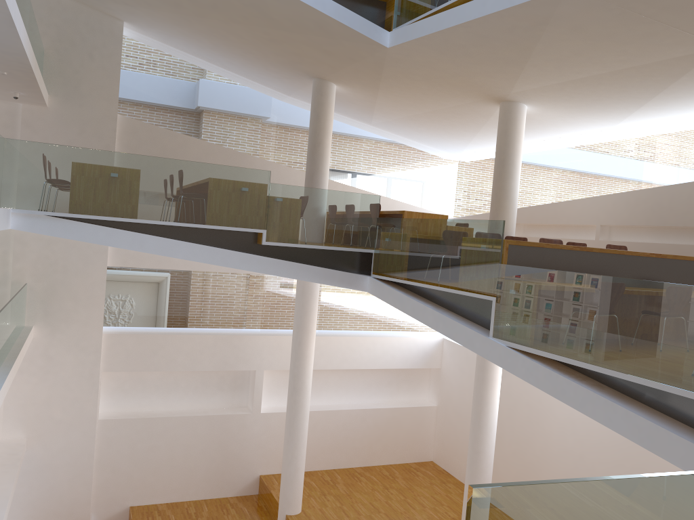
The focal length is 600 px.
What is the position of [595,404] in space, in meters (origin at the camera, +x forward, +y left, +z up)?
(5.03, -2.08, -1.21)

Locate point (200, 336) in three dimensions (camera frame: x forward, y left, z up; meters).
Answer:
(12.03, 2.94, -1.53)

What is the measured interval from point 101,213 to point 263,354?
619 cm

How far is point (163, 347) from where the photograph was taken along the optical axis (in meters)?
11.8

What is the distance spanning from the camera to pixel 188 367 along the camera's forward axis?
11980 millimetres

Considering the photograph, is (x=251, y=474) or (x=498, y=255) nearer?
(x=498, y=255)

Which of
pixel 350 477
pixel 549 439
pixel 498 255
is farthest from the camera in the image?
pixel 350 477

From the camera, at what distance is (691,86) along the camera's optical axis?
7.49 m

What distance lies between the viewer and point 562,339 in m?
5.42

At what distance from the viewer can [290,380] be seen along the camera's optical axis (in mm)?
11036

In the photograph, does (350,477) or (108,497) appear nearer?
(108,497)

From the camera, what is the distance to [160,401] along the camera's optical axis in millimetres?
12238

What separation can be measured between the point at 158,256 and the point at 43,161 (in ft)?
16.3

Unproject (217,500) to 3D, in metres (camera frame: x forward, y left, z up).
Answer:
(12.29, 2.65, -4.93)

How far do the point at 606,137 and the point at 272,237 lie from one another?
6.18 metres

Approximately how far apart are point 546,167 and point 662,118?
277cm

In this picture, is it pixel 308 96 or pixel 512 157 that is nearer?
pixel 512 157

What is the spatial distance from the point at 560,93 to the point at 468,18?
2602mm

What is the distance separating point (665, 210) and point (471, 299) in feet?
13.4

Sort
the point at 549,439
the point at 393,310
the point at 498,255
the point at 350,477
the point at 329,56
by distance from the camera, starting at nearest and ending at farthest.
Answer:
1. the point at 498,255
2. the point at 329,56
3. the point at 549,439
4. the point at 350,477
5. the point at 393,310

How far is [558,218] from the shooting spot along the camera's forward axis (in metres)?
11.0

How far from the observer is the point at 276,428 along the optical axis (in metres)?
12.8

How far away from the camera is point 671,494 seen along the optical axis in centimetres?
197
